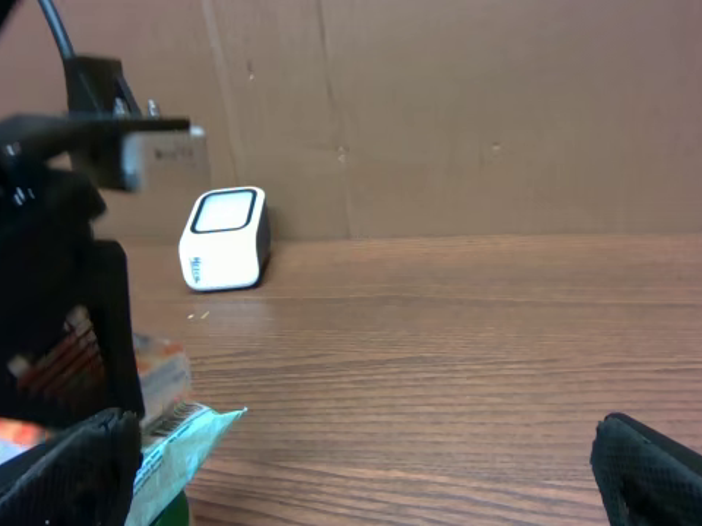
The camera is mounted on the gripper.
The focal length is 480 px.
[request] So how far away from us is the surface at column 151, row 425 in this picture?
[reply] 0.214 metres
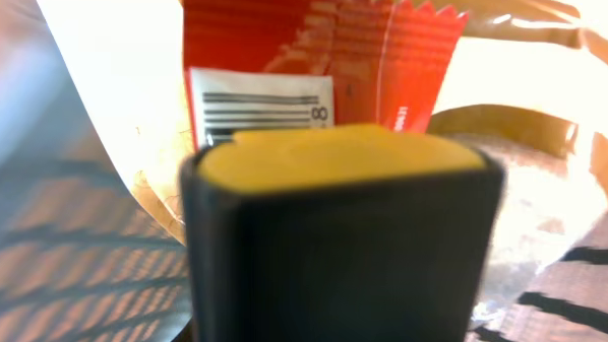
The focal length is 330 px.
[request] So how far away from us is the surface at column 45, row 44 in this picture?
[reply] 0.126 metres
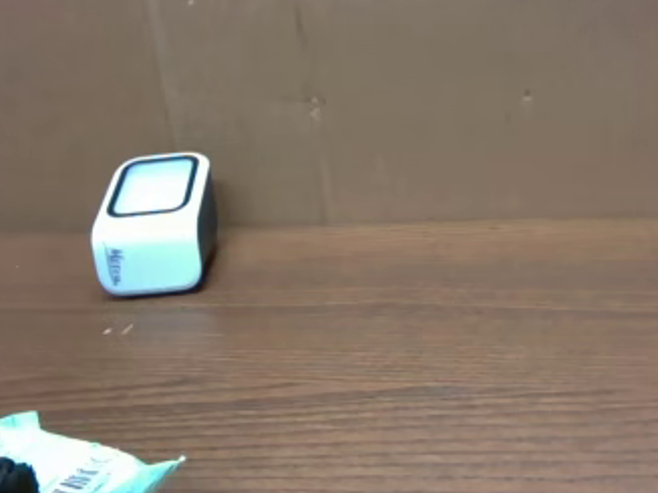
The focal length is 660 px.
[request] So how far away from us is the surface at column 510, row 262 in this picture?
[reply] 0.534 metres
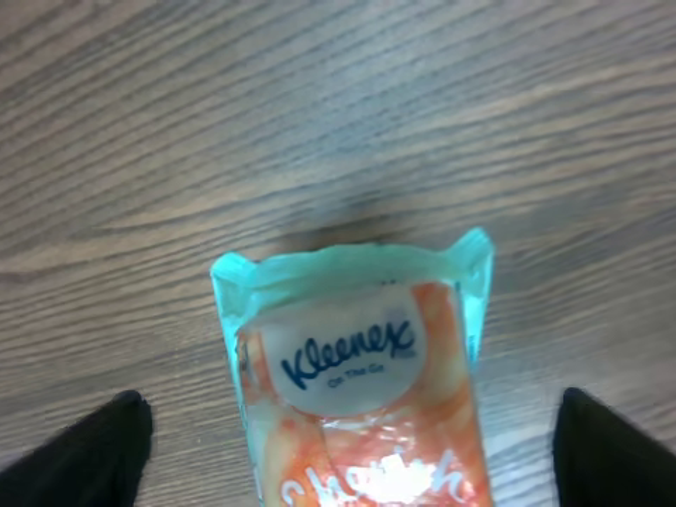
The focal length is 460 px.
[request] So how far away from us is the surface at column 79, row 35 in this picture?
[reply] 0.221 metres
